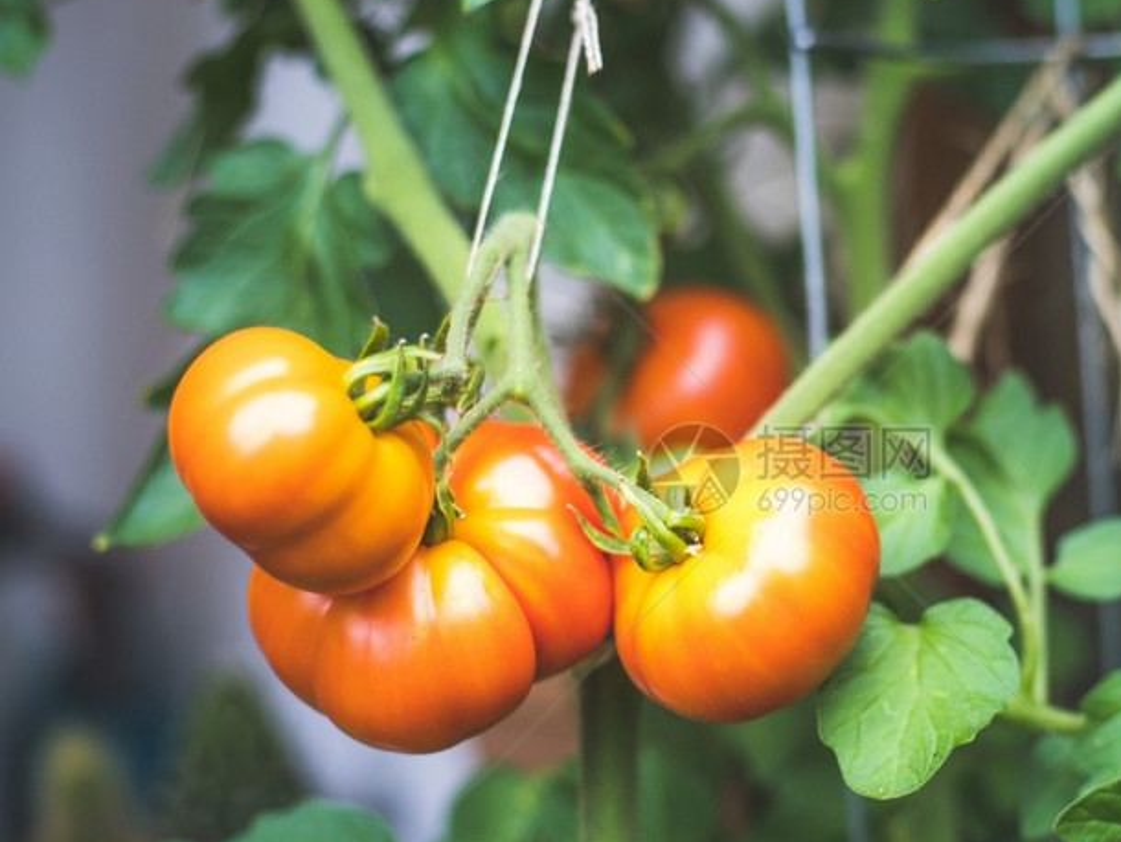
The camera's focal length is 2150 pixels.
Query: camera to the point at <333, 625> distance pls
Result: 51.0 centimeters.
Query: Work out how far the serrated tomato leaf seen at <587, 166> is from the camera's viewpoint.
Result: 63.4 centimeters.
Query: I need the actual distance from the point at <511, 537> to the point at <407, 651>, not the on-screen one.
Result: 3.6 centimeters.
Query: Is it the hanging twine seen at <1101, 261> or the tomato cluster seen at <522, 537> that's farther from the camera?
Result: The hanging twine.
